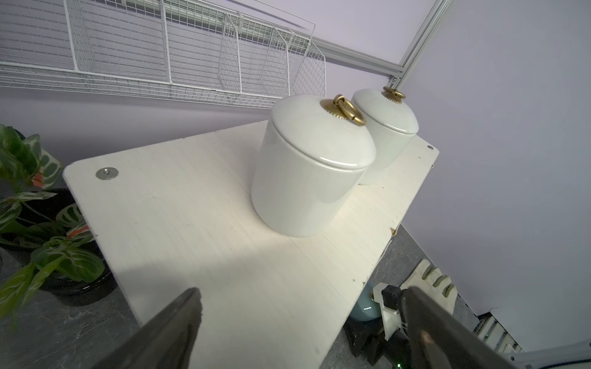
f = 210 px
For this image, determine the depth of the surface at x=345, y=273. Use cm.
Approximately 15.9 centimeters.

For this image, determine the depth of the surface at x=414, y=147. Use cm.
Approximately 38.3 centimeters.

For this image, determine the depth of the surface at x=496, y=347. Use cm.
Approximately 58.7 centimeters.

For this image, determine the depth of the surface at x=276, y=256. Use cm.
Approximately 14.9 centimeters.

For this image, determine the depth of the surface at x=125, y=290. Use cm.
Approximately 10.8 centimeters.

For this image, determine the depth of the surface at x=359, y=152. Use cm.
Approximately 12.3 centimeters.

